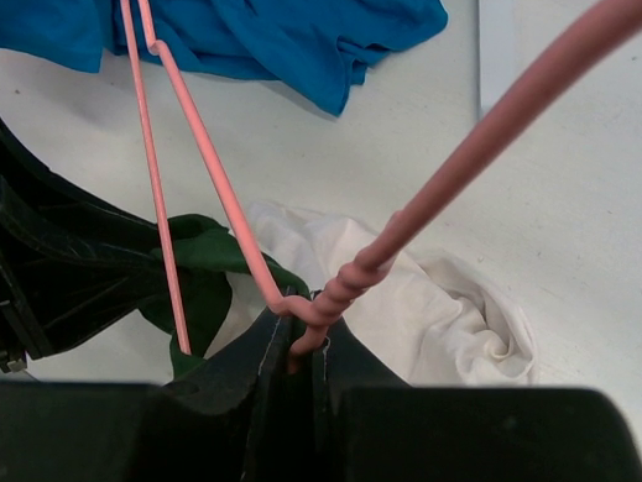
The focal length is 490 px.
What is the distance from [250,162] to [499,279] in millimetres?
242

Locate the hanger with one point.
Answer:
[213,167]

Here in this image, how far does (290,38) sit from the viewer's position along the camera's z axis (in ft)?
1.47

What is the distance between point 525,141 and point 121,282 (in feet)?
1.14

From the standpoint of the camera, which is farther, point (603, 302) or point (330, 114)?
point (330, 114)

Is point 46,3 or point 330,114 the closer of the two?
point 46,3

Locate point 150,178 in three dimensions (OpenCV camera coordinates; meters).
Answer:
(-0.157, -0.057, 0.446)

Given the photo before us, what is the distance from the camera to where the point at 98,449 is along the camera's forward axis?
0.03 meters

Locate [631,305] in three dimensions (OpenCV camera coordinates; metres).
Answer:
(0.243, 0.051, 0.373)

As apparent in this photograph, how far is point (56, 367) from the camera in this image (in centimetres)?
42.0

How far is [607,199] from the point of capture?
0.40 meters

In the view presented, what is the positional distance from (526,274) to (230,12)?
1.132ft

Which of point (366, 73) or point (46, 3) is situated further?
point (366, 73)

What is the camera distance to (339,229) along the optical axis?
1.226ft

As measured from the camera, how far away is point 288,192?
438 millimetres

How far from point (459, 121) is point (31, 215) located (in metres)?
0.35

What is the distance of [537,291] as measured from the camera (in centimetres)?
38.6

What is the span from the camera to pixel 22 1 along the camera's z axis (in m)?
0.34
